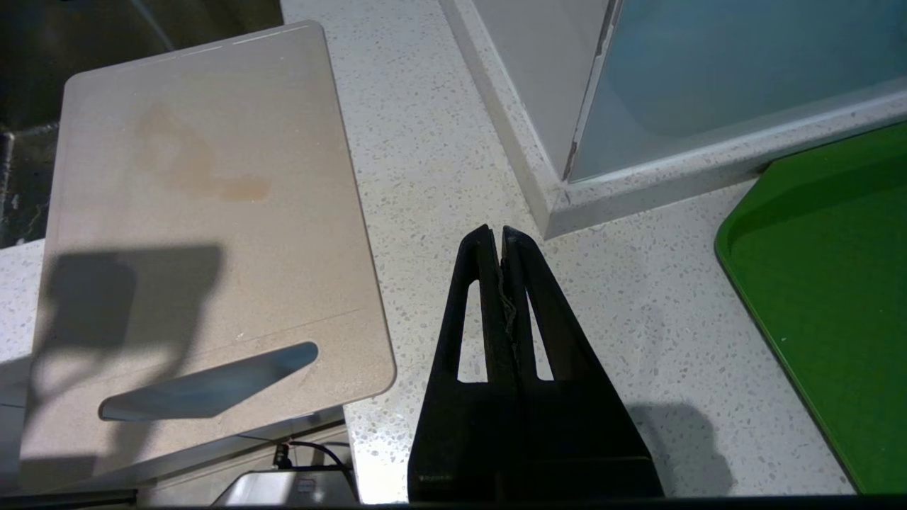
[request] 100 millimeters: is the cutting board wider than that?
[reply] yes
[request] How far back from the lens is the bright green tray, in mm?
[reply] 344
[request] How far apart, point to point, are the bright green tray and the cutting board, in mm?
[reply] 509
